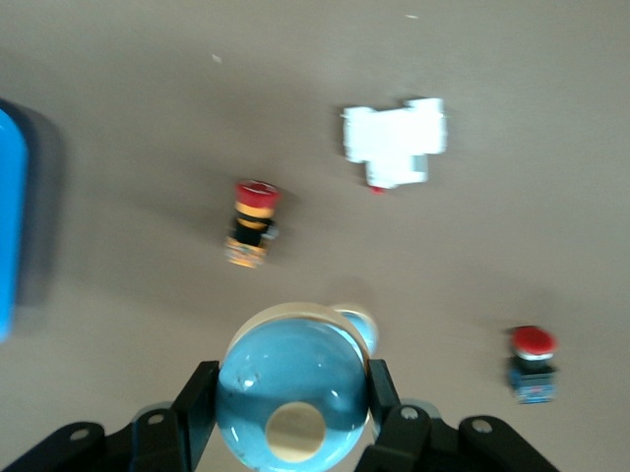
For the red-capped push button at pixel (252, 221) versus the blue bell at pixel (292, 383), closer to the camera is the blue bell.
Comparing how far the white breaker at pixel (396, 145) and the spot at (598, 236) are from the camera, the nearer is the white breaker at pixel (396, 145).
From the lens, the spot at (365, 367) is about 5.9 inches away.
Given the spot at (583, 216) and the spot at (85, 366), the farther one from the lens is the spot at (85, 366).
